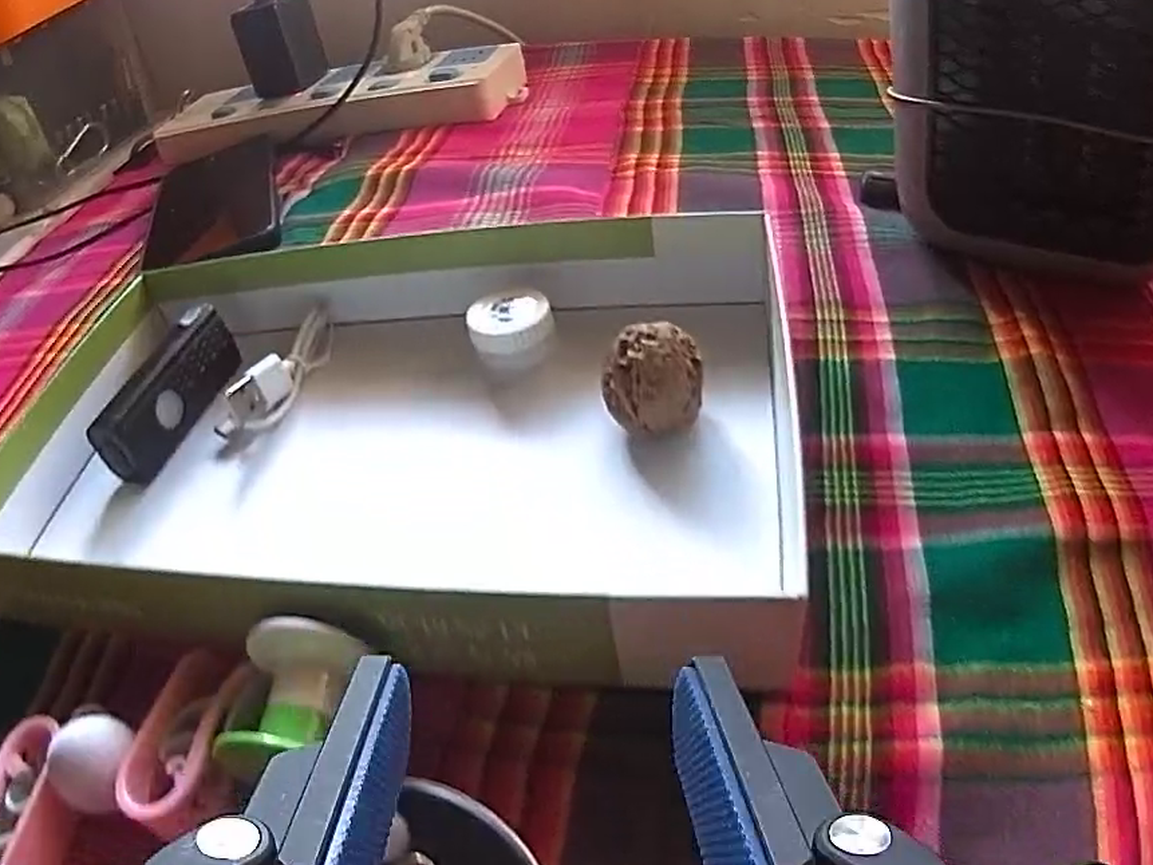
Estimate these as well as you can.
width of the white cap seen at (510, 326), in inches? 1.1 in, roughly.
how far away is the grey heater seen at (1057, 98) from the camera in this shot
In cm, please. Roughly 20.6 cm.
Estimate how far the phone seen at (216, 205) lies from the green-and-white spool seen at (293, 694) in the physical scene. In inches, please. About 12.8 in, straight-line.
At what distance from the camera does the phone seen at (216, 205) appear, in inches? Roughly 15.8 in from the viewpoint.
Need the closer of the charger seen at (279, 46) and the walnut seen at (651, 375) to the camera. Going with the walnut.
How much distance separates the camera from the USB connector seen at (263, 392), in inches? Its depth is about 10.3 in.
